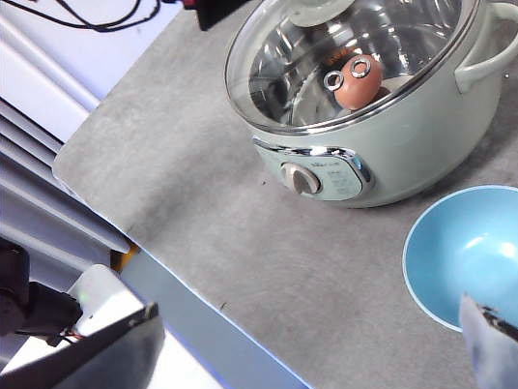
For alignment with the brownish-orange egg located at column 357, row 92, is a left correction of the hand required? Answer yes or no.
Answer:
No.
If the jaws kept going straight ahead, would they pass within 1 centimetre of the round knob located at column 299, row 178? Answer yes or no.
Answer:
No.
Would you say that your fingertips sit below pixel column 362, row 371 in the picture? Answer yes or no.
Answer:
No.
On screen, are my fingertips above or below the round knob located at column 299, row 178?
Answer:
Below.
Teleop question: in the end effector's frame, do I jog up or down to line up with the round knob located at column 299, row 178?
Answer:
Down.
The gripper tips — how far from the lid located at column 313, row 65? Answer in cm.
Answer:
41.3 centimetres.
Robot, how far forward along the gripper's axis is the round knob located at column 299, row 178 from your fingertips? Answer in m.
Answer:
0.262 metres.
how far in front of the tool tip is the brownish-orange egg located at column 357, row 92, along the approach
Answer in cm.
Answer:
32.9 centimetres.
